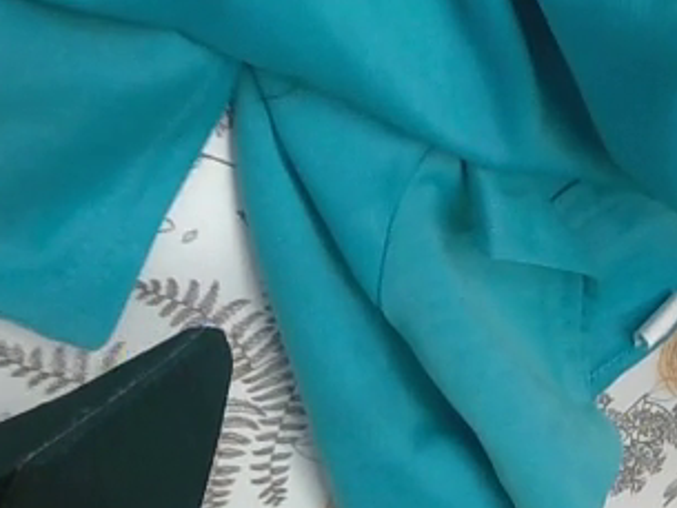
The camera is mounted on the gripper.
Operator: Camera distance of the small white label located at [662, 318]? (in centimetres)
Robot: ~31.2 centimetres.
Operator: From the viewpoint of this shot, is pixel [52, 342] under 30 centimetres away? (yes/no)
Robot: Yes.
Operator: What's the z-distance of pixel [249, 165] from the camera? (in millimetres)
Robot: ~237 millimetres.
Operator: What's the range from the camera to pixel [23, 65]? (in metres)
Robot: ~0.193 metres.
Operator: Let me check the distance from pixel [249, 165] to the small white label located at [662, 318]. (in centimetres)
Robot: ~16.9 centimetres.
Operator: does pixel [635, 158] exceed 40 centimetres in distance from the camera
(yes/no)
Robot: No.
